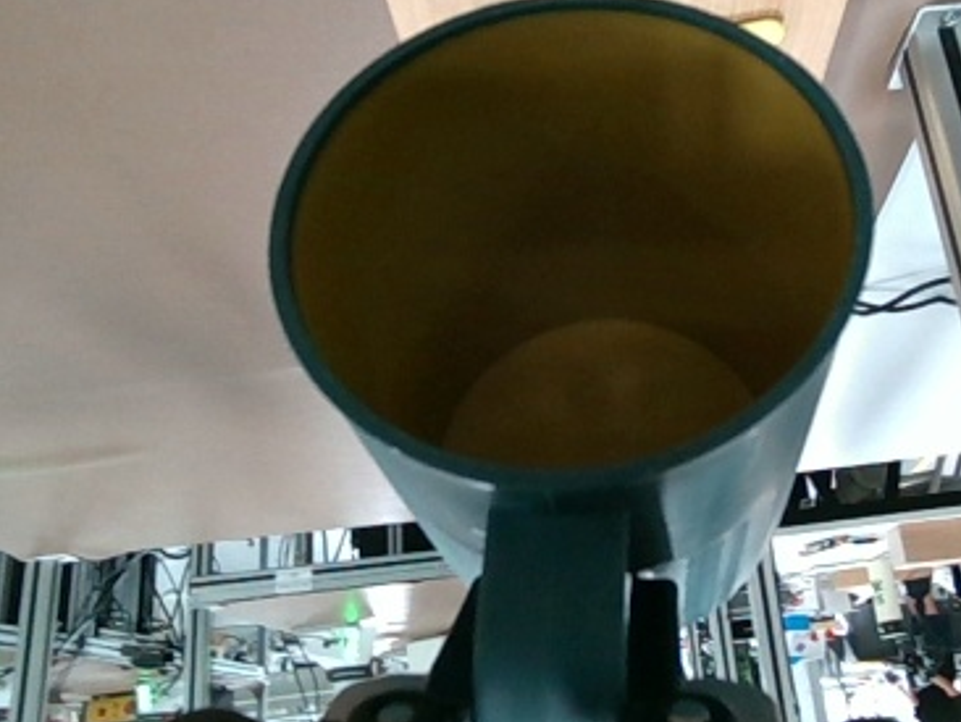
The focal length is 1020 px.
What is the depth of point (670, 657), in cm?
13.5
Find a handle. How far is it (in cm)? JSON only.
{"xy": [552, 586], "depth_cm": 11.8}
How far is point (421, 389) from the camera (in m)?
0.188
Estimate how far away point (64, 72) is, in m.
0.547
